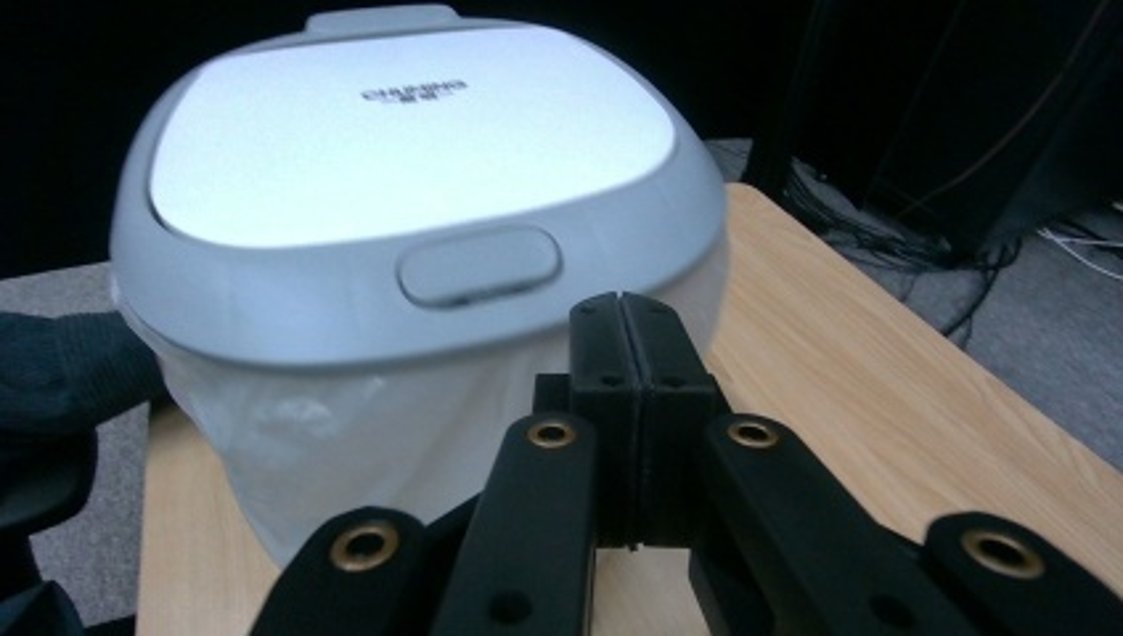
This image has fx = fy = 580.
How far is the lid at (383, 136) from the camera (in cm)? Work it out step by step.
Physical span ≈ 16.3 cm
Edge pixels: (154, 163), (657, 104)
Span in the image = √((657 − 154)² + (163 − 104)²) = 506 px
Distance from the camera = focal length × physical span / span in the image = 580 × 16.3 / 506 = 18.7 cm
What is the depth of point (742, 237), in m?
0.579
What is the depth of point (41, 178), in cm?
105.9
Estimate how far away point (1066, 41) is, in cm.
106.9
